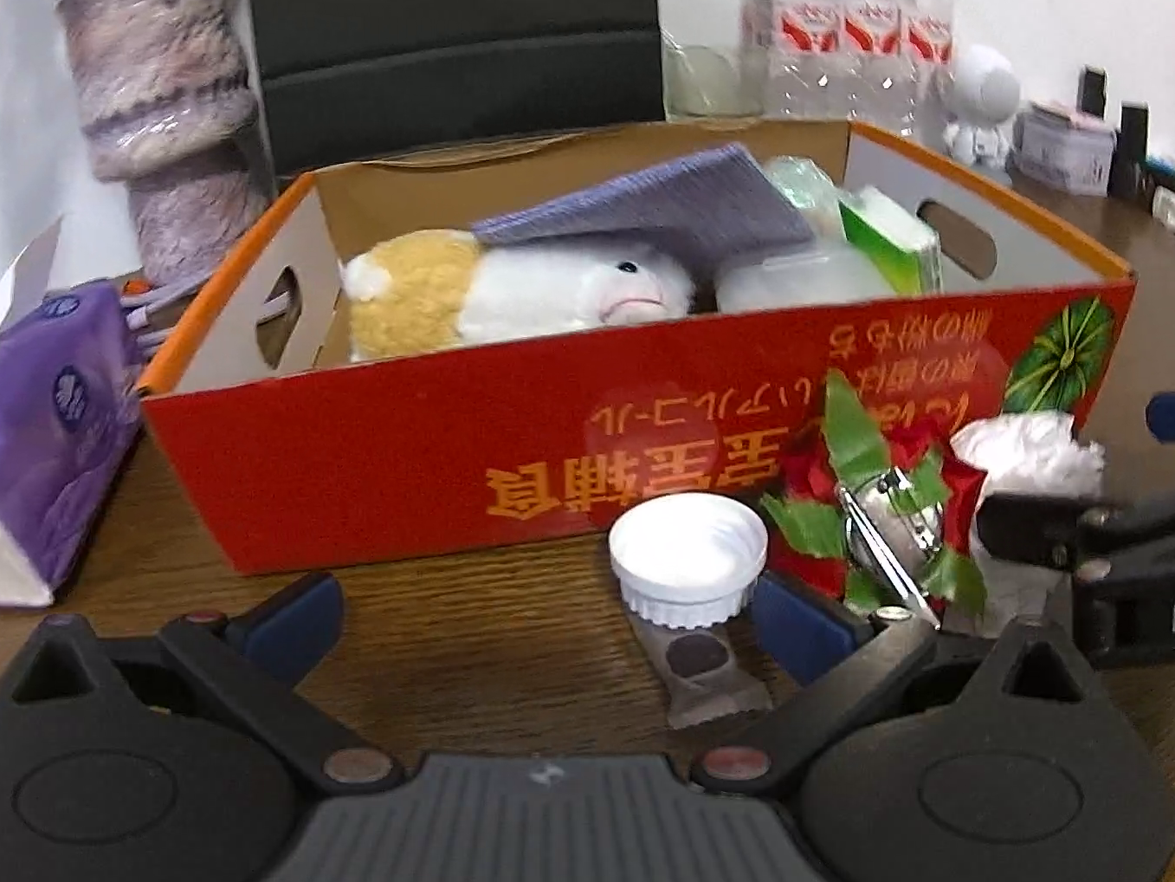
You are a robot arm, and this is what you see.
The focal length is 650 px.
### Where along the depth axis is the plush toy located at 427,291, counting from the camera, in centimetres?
around 20.3 centimetres

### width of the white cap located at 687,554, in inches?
around 1.5 inches

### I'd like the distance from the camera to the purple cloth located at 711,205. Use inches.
around 7.9 inches

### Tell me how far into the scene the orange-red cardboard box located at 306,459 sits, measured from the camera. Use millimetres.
around 159 millimetres

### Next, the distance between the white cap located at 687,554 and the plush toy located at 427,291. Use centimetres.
around 11.5 centimetres

